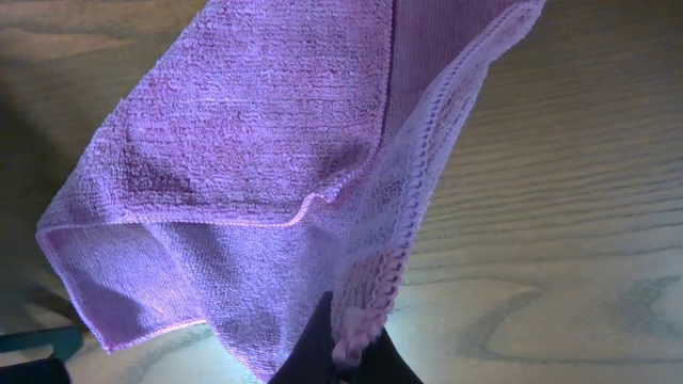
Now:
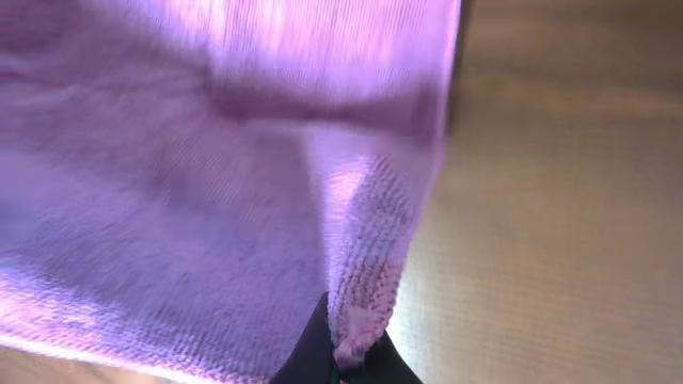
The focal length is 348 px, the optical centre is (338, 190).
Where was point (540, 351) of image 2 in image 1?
[490, 213]
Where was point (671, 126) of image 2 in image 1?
out of view
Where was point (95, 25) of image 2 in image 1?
out of view
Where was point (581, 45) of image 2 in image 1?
out of view
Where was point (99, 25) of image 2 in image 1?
out of view
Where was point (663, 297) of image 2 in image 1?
[568, 127]
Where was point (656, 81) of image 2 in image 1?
out of view
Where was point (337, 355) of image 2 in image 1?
on the gripper
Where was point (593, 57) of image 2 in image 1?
out of view
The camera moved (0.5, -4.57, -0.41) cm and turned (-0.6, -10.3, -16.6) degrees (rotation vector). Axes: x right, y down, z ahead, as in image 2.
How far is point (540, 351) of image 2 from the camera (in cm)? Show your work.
In image 1: (490, 213)
Lens distortion: small
Corrected for the turn = (490, 213) rotated by (0.6, 10.3, 16.6) degrees = (556, 268)
Disparity in y = 268 - 351 = -83 px
Pixels from centre = 268 - 190 = 78 px
Depth = (focal length * move down - pixels from centre * move ahead) / disparity = (348 * (-4.57) - 78 * (-0.41)) / (-83) = (-1590.36 - (-31.98)) / (-83) = -1558.38 / (-83) = 18.8 cm
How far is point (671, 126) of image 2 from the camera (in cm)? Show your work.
In image 1: out of view, so can't triangulate
Depth ≈ 15.5 cm
